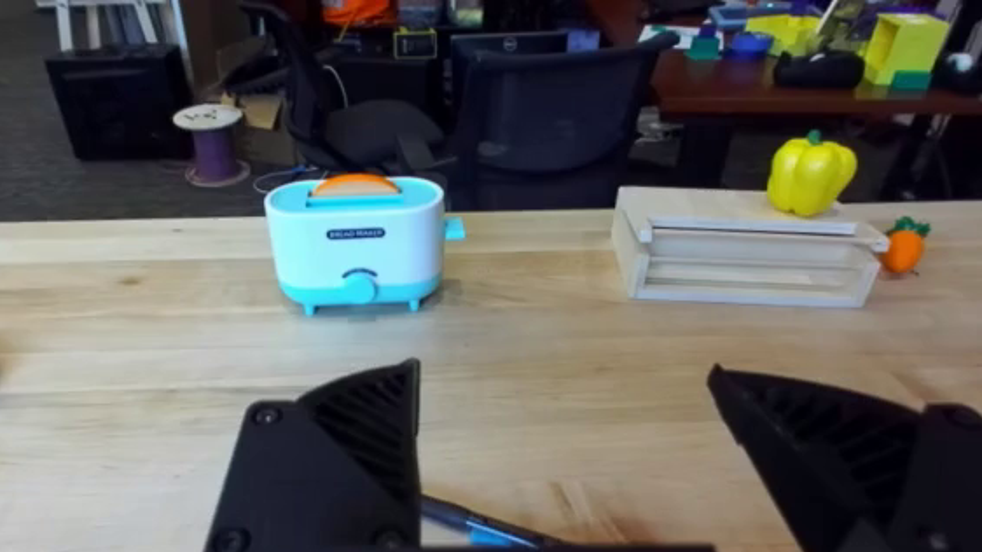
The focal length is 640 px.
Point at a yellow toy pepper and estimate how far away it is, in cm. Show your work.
Pixel: (813, 165)
Opposite edges: (775, 157), (839, 193)
Span in the image = √((839 - 775)² + (193 - 157)²) = 73 px
True span ≈ 5.7 cm
Distance from the camera = focal length × true span / span in the image = 640 × 5.7 / 73 = 50.0 cm
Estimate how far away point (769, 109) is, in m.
1.391
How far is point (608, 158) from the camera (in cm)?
139.4
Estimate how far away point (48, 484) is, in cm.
36.5
